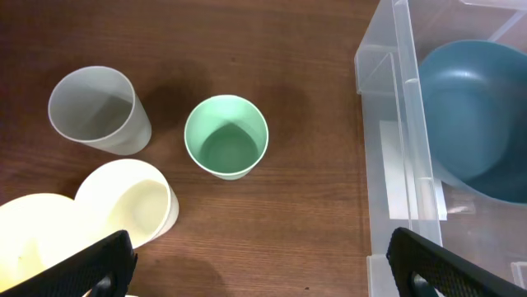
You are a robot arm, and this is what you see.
1. Considering only the vertical axis of the image, is the container at 474,223 down or up from the mint cup?
a. down
b. up
a
2. The container at 474,223 is the destination. Which way should the mint cup be pushed: left or right?
a. left
b. right
b
